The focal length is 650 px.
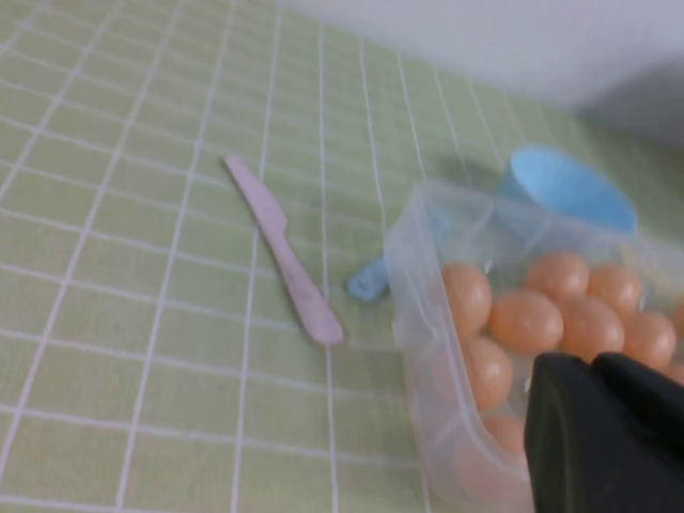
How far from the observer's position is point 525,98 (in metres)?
0.81

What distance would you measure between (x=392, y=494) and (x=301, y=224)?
19.5 cm

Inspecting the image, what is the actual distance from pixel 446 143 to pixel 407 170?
0.293 feet

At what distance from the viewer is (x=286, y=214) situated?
0.45 meters

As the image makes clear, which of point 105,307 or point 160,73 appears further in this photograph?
point 160,73

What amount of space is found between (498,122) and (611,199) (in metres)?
0.19

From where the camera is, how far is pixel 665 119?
877mm

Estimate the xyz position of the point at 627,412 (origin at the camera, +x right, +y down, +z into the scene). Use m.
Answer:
(0.041, 0.022, 0.095)

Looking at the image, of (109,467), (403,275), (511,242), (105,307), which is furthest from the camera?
(511,242)

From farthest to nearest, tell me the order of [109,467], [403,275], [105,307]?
[403,275] > [105,307] > [109,467]

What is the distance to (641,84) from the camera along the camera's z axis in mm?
839

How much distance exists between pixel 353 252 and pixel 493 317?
0.10 m

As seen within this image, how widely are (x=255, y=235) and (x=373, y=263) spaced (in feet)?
0.26

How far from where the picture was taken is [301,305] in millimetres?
388

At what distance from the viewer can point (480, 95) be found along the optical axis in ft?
2.51

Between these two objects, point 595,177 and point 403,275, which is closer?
point 403,275

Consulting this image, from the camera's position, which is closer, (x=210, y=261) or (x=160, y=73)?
(x=210, y=261)

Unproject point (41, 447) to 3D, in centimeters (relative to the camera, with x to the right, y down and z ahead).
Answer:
(-12.9, 7.9, 27.9)

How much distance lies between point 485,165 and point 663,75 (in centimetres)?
36.2

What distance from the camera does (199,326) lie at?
35.4 centimetres

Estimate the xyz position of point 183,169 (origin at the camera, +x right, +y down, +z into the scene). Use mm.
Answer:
(-110, -64, 446)

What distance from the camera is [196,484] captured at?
0.960ft

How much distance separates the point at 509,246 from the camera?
47.2 centimetres
